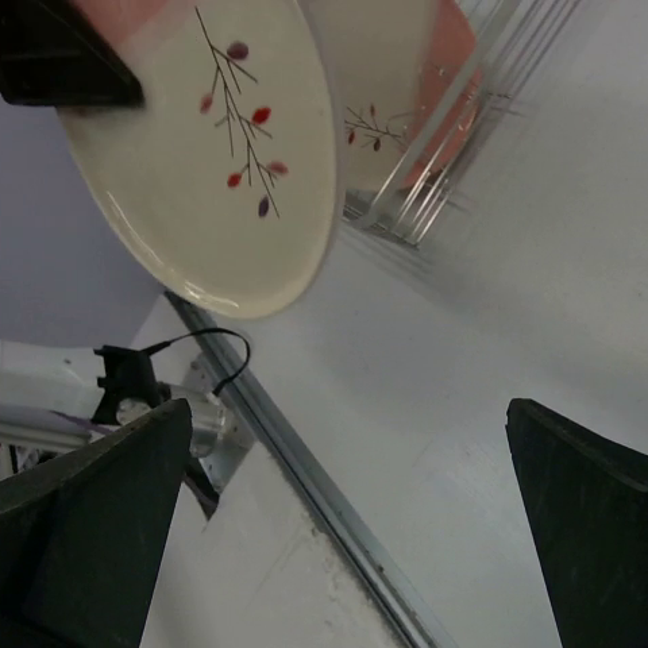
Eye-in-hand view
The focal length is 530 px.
Input: Determine the axial distance between the fingertips and the cream plate located at [216, 182].
Output: 0.157 m
Input: left/right distance from the fingertips to the cream plate located at [216, 182]
Output: Left by 0.067 m
